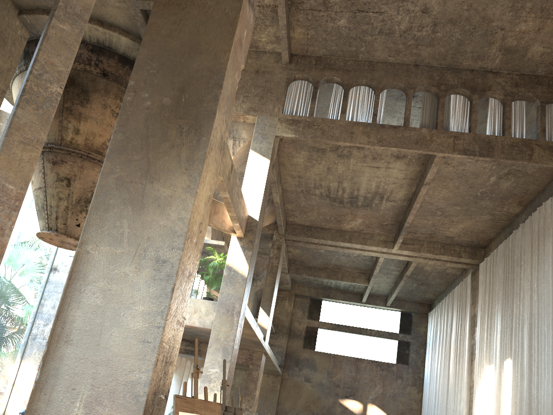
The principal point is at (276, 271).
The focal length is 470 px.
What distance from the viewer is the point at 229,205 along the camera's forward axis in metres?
10.3

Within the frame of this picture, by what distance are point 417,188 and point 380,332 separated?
556 inches

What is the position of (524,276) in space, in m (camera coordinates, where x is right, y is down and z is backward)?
(7.53, 0.16, -14.43)

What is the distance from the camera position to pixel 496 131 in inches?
509

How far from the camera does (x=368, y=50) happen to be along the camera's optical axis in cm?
1321

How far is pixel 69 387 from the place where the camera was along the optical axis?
4368mm

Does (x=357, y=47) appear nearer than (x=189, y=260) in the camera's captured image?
No

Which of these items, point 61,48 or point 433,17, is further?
point 433,17

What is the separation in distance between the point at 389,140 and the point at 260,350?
927cm

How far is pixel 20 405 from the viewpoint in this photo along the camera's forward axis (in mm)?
11223

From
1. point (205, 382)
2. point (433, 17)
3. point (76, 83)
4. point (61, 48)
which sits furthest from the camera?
point (433, 17)

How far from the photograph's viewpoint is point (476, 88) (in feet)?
42.6

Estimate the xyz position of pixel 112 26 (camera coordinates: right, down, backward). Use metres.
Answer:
(-2.37, -3.55, -6.86)

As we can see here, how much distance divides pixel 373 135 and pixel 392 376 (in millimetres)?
17668

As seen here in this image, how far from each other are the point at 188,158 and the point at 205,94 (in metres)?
0.81

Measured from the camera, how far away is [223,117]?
5.48 meters

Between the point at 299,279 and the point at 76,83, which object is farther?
the point at 299,279

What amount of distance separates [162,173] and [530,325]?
1220 cm

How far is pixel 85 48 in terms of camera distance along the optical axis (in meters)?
7.16

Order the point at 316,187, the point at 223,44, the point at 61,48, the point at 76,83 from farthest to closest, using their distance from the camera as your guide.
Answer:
the point at 316,187, the point at 76,83, the point at 223,44, the point at 61,48

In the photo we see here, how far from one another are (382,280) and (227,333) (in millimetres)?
15507

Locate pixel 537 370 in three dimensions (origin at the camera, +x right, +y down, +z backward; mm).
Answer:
(6968, 2647, -12664)

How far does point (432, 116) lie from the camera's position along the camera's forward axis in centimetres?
1320
